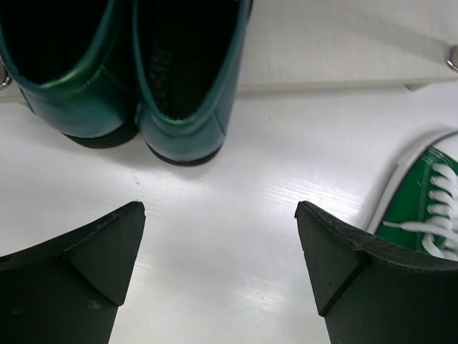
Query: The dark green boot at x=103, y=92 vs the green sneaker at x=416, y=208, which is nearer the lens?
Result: the dark green boot
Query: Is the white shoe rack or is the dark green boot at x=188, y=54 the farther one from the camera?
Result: the white shoe rack
